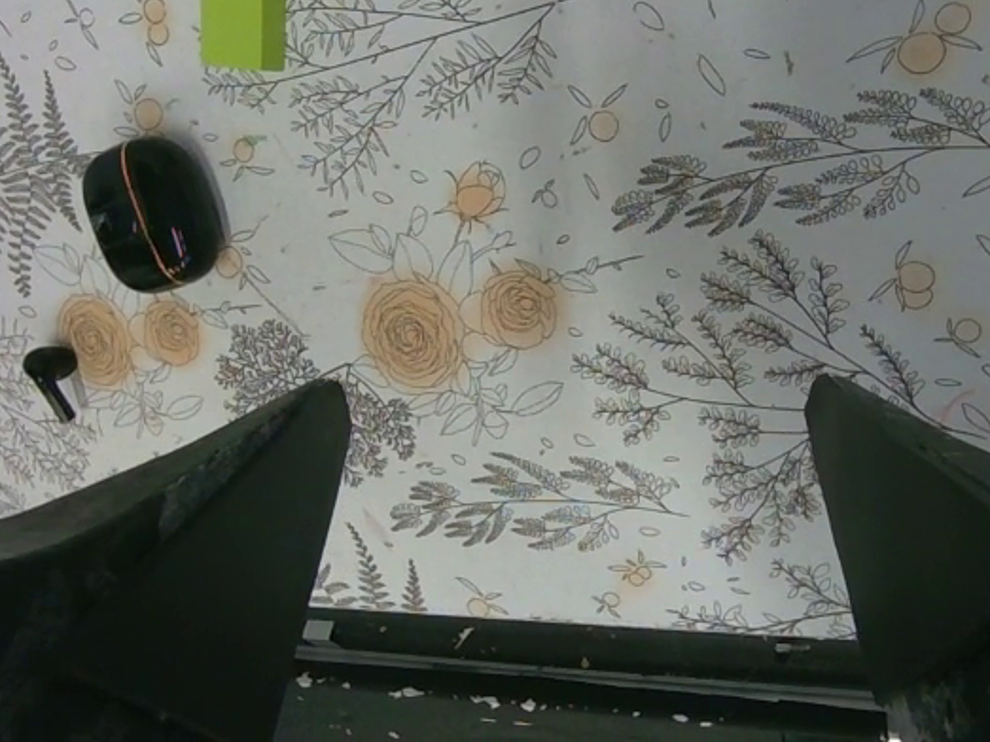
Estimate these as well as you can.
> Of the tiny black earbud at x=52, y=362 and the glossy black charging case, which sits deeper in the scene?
tiny black earbud
